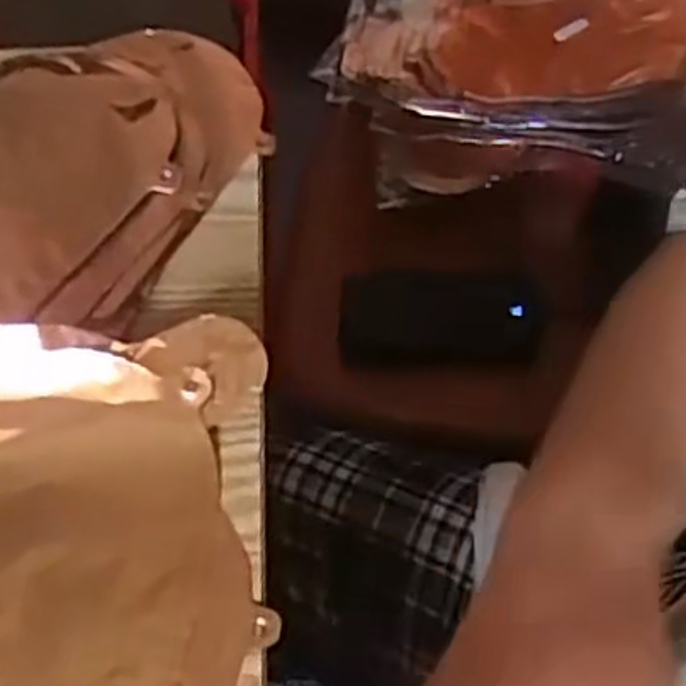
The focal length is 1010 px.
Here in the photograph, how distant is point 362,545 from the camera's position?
1.977 ft

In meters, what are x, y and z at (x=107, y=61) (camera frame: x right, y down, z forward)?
(-0.117, -0.141, 0.515)

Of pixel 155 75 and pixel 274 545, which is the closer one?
pixel 155 75

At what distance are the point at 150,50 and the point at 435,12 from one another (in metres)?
0.440

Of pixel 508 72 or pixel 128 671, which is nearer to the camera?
pixel 128 671

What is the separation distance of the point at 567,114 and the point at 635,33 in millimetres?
114

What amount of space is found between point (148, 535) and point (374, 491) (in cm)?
26.7

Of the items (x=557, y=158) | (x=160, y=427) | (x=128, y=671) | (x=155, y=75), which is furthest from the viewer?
(x=557, y=158)

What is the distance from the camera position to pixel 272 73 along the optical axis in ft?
2.889

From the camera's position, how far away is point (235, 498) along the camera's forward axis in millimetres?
383

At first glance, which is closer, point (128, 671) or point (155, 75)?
point (128, 671)

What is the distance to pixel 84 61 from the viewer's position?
20.22 inches

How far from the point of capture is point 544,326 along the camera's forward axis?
0.807 m

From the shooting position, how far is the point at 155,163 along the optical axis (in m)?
0.538

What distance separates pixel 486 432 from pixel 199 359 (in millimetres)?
429

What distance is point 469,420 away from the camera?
31.18 inches

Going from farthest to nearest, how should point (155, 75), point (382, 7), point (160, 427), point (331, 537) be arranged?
point (382, 7)
point (331, 537)
point (155, 75)
point (160, 427)

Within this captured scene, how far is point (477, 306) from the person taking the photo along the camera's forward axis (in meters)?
0.818

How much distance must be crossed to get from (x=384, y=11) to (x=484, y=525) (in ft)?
1.774

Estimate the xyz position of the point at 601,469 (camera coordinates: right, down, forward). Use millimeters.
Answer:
(79, 38, 301)

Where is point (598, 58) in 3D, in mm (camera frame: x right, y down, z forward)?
(220, -245, 840)

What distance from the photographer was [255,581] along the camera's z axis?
367 mm

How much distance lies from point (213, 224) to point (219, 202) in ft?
0.047
